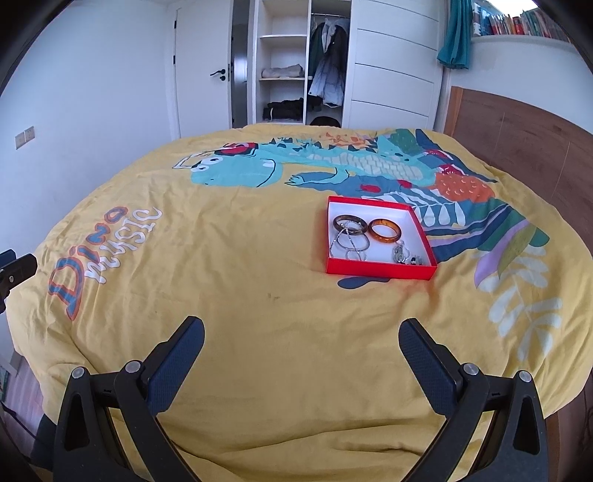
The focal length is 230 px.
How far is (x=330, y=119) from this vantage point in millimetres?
1875

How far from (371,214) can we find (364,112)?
1.323 metres

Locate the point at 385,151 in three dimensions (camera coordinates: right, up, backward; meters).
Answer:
(0.398, 0.482, -0.959)

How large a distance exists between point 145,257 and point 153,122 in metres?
2.239

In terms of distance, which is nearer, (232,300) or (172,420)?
(172,420)

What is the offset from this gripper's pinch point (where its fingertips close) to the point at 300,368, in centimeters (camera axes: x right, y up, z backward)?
(-0.2, -10.9, -13.3)

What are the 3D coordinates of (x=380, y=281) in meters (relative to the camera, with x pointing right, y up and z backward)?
(0.134, -0.048, -0.373)

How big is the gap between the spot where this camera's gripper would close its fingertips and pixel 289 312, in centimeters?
20.5

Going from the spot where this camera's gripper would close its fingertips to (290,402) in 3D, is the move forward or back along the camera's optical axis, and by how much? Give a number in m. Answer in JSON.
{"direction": "forward", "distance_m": 0.099}

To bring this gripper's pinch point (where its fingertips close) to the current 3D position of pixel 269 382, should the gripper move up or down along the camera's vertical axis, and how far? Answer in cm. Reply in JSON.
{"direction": "down", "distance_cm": 12.2}

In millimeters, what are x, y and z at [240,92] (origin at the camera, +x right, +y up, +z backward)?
(-568, 1495, -1694)

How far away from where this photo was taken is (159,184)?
645 mm

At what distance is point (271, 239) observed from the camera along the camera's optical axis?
0.456 m

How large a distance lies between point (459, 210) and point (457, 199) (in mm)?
53

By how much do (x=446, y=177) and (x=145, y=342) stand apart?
37.97 inches

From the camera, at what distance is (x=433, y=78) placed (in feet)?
3.713

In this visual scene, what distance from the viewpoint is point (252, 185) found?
2.056ft

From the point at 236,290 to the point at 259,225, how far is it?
183mm

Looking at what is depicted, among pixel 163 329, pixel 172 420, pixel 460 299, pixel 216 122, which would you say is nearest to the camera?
pixel 172 420

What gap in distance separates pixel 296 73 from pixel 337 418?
1.927m

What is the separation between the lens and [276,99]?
1712 millimetres

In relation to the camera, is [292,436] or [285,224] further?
[285,224]

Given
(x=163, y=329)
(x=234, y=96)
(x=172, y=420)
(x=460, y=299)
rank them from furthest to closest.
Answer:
(x=234, y=96) > (x=460, y=299) > (x=163, y=329) > (x=172, y=420)

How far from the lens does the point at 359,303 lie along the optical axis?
0.341m

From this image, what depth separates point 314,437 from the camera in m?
0.191

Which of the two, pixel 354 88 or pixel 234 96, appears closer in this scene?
pixel 354 88

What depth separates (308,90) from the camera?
4.599 ft
